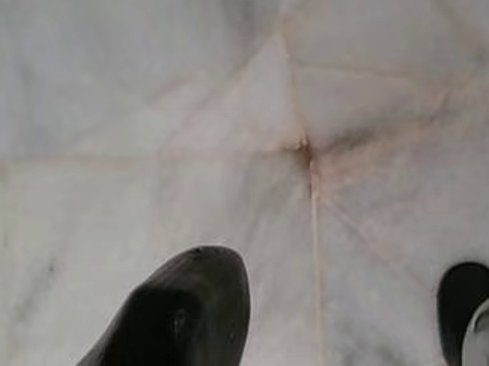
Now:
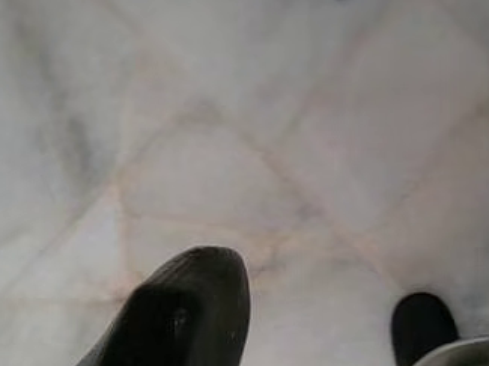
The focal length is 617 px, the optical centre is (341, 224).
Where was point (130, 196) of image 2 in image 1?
[295, 44]
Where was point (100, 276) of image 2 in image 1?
[265, 126]
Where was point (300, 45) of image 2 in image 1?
out of view
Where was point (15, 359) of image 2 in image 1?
[179, 210]
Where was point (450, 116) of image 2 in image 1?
out of view
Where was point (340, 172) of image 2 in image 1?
out of view
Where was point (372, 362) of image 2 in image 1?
out of view
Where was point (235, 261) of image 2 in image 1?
on the gripper
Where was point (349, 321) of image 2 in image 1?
out of view
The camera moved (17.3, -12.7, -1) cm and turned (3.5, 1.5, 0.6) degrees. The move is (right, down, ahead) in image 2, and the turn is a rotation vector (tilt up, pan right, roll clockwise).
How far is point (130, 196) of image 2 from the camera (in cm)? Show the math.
In image 1: (295, 44)
Lens distortion: small
With the camera's turn undone = (295, 44) rotated by (-3.5, -1.5, -0.6) degrees = (278, 84)
Shift in x = 278 - 130 = 148 px
Pixels from centre = 278 - 341 = -63 px
Depth = (focal length · move right - pixels from centre · move ahead) / shift = (617 · 17.3 - (-63) · (-1)) / 148 = (10674.1 - 63) / 148 = 10611.1 / 148 = 71.7 cm
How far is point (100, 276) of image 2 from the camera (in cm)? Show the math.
In image 1: (265, 126)
Lens distortion: small
With the camera's turn undone = (265, 126) rotated by (-3.5, -1.5, -0.6) degrees = (248, 165)
Shift in x = 248 - 100 = 148 px
Pixels from centre = 248 - 341 = -93 px
Depth = (focal length · move right - pixels from centre · move ahead) / shift = (617 · 17.3 - (-93) · (-1)) / 148 = (10674.1 - 93) / 148 = 10581.1 / 148 = 71.5 cm
